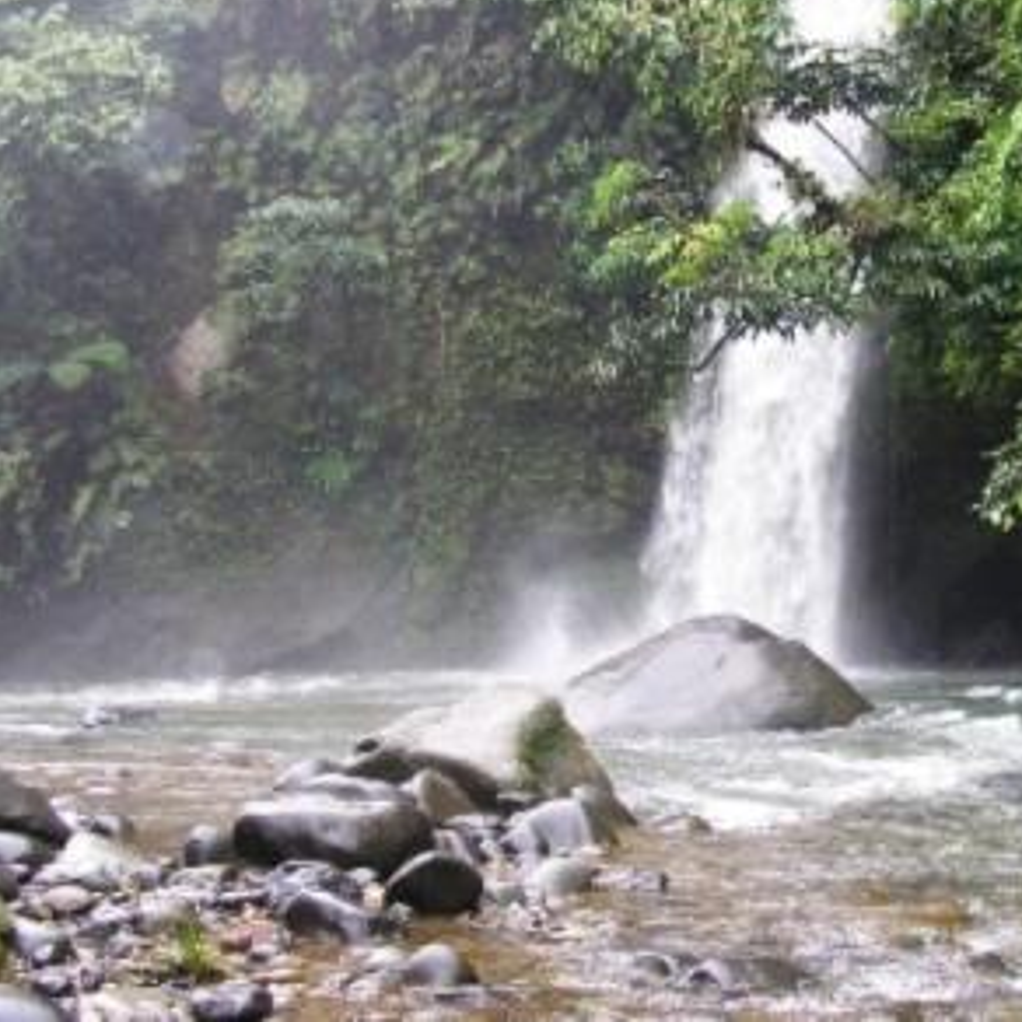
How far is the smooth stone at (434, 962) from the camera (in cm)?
554.3
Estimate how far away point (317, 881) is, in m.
6.717
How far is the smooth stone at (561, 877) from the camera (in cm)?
705.1
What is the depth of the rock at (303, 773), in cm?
888.3
